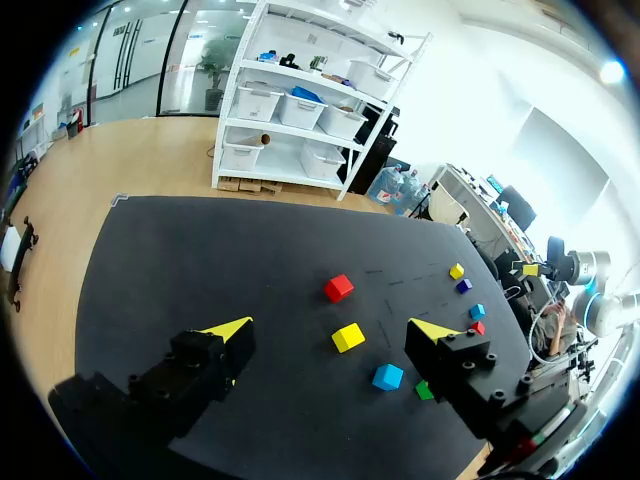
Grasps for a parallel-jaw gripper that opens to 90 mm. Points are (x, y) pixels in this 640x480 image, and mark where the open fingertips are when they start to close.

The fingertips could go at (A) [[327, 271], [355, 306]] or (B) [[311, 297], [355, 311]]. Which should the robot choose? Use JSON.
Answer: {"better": "A", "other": "slips"}

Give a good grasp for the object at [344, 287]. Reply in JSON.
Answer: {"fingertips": [[314, 284], [356, 298]]}

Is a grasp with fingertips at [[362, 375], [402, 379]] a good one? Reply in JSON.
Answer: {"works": true}

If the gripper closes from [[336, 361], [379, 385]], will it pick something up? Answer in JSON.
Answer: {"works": false, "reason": "finger_hits_object"}

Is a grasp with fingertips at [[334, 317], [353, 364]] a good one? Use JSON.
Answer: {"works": true}

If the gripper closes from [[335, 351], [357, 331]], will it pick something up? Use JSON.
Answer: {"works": true}

